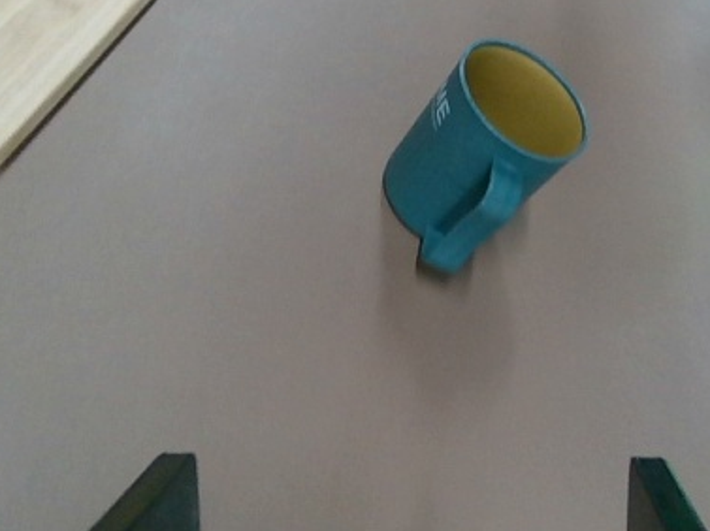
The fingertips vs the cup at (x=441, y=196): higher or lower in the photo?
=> lower
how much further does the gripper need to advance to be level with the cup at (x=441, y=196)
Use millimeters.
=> 229 mm
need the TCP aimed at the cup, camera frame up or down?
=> up
